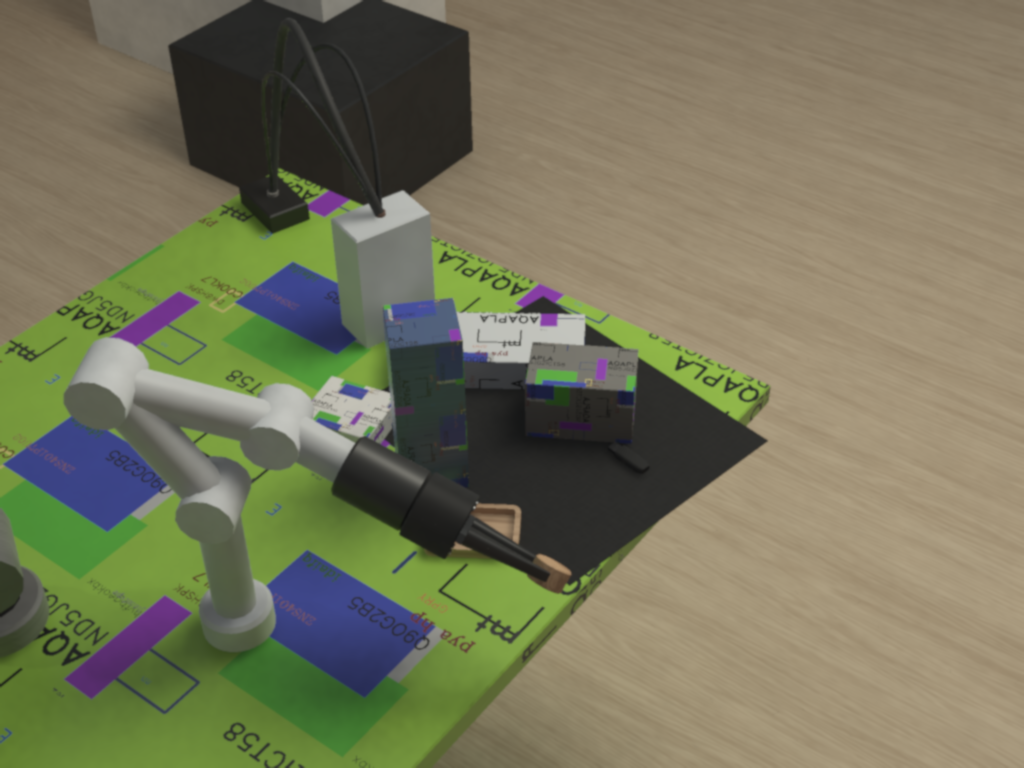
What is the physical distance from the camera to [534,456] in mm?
1608

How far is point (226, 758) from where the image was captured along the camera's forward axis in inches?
52.01

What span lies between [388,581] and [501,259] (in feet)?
5.12

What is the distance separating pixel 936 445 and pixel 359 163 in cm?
132.7

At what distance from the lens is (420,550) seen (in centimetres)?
150.7

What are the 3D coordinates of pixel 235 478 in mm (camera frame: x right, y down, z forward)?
(-246, 84, 1315)

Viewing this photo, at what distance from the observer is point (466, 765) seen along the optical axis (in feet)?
6.79

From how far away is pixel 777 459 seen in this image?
8.287ft

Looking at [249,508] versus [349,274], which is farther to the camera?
[349,274]

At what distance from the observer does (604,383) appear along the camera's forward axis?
1580 millimetres

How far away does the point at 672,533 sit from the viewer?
2399 millimetres

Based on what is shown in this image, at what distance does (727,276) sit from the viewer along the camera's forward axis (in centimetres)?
291.7

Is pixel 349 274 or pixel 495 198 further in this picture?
pixel 495 198

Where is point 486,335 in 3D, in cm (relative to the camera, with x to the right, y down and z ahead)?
(-2.9, -5.6, 170.0)

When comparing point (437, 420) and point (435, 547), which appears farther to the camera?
point (437, 420)

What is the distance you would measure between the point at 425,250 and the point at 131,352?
1.760ft

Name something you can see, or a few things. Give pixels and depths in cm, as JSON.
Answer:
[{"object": "box", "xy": [581, 392], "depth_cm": 157.9}]

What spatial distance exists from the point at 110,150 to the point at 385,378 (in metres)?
1.83
